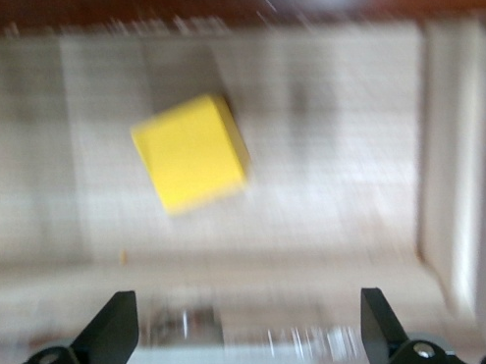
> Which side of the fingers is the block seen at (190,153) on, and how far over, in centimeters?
left by 3.9
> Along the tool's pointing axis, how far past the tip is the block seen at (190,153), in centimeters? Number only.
7.5
